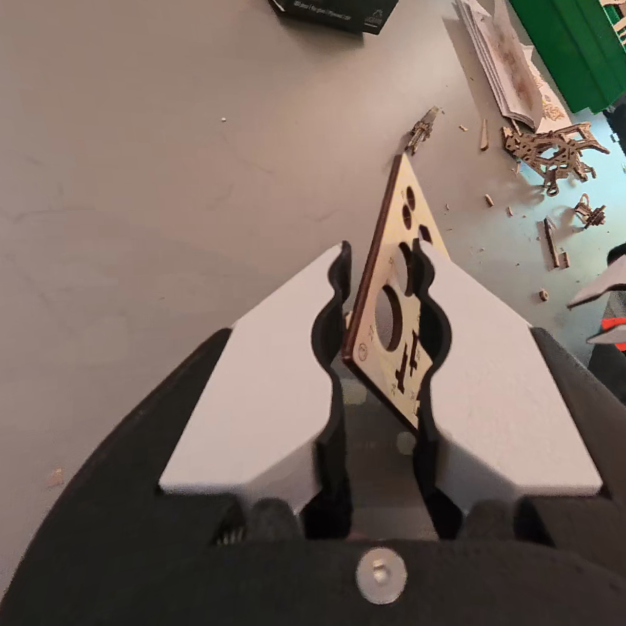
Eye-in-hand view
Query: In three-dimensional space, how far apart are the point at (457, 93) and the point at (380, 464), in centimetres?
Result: 34.5
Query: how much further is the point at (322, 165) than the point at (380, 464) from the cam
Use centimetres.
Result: 3.7
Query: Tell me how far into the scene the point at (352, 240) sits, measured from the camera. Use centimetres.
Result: 22.4
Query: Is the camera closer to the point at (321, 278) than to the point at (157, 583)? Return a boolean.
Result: False
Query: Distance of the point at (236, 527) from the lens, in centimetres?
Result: 6.7
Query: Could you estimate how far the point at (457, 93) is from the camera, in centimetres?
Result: 36.3
